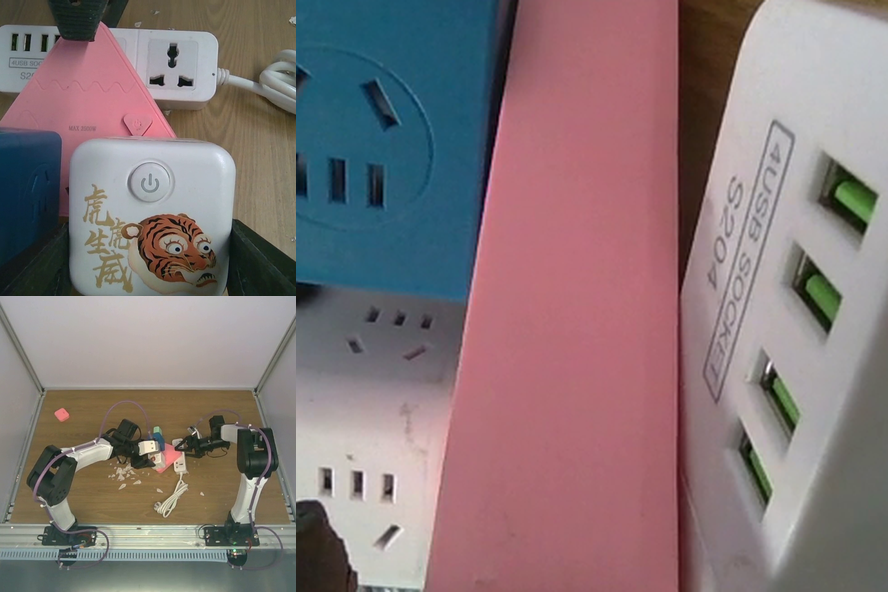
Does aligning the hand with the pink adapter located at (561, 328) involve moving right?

no

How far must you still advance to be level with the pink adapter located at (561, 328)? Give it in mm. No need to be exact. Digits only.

15

